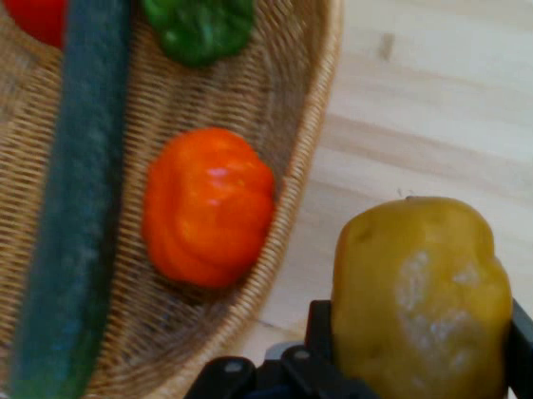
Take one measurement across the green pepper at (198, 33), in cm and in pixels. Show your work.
Physical size ~ 5.7 cm
Opposite edges: (158, 33), (250, 33)
Size in the image = 250 - 158 = 92 px
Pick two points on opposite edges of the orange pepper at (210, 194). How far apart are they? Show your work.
Physical size ~ 8.2 cm
Opposite edges: (199, 286), (218, 128)
Size in the image = sqrt((218 - 199)**2 + (286 - 128)**2) = 159 px
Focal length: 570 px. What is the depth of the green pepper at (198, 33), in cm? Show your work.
Depth = focal length * physical size / size in the image = 570 * 5.7 / 92 = 35.3 cm
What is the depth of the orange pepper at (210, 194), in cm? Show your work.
Depth = focal length * physical size / size in the image = 570 * 8.2 / 159 = 29.4 cm
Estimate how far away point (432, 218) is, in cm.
16.5
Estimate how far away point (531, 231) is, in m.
0.334
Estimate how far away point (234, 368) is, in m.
0.130
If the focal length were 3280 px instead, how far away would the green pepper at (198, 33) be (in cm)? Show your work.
Depth = focal length * physical size / size in the image = 3280 * 5.7 / 92 = 203.2 cm
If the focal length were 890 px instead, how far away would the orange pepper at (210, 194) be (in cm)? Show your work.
Depth = focal length * physical size / size in the image = 890 * 8.2 / 159 = 45.9 cm
